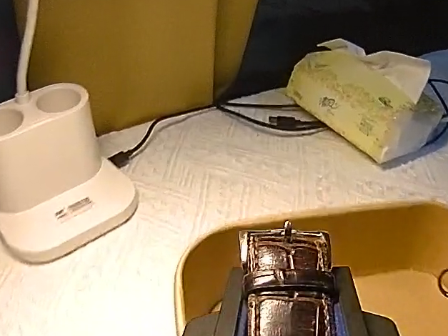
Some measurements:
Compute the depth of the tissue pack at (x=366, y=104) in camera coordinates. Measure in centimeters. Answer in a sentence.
From the lens, the tissue pack at (x=366, y=104) is about 34.9 centimeters away.
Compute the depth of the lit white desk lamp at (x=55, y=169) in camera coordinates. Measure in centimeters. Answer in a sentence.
From the lens, the lit white desk lamp at (x=55, y=169) is about 27.1 centimeters away.
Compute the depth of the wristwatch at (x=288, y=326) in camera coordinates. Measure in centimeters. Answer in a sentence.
From the lens, the wristwatch at (x=288, y=326) is about 9.8 centimeters away.
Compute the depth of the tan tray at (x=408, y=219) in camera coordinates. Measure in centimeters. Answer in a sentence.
From the lens, the tan tray at (x=408, y=219) is about 24.2 centimeters away.
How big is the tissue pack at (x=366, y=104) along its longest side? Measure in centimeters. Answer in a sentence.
The overall length of the tissue pack at (x=366, y=104) works out to 13.4 centimeters.
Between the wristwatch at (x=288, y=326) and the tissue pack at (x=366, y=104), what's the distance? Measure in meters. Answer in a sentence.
The vector from the wristwatch at (x=288, y=326) to the tissue pack at (x=366, y=104) has a length of 0.271 meters.
